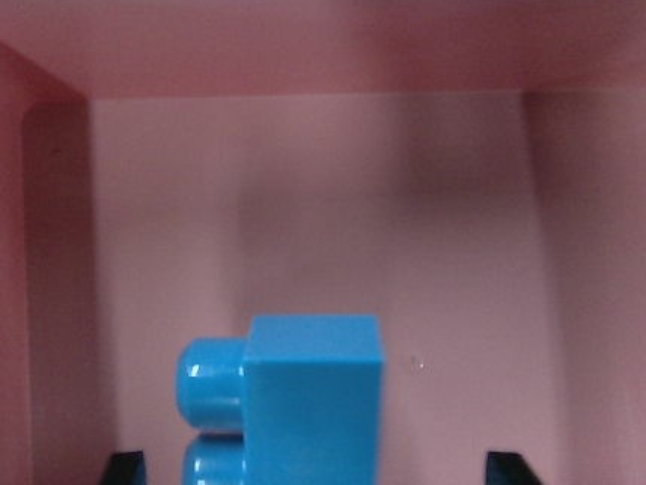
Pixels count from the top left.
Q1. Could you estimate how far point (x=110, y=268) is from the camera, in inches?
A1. 10.5 in

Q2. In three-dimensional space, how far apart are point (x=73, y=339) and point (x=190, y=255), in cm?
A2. 5.5 cm

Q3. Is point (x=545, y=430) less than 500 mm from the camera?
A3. yes

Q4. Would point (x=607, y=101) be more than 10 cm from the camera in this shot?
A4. yes

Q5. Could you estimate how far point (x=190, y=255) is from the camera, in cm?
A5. 27.4 cm

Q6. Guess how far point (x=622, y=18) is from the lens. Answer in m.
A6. 0.240 m

